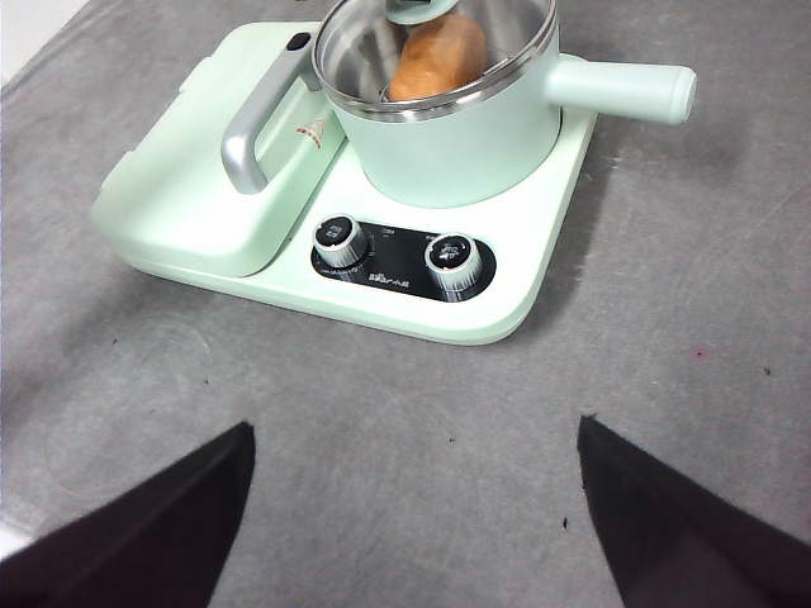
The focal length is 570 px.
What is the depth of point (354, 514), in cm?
35.5
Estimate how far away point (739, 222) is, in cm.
39.7
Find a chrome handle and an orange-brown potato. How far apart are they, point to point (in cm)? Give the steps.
Chrome handle: at (237, 151), depth ≈ 38.6 cm
Orange-brown potato: at (444, 57), depth ≈ 35.8 cm
Gap in the image plane ≈ 14.7 cm
Depth gap = 38.6 − 35.8 = 2.8 cm
Straight-line distance = √(gap in the image plane² + depth gap²) = √(14.7² + 2.8²) = 15.0 cm
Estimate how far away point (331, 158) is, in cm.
44.8
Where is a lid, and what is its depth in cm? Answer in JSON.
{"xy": [170, 209], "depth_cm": 42.2}
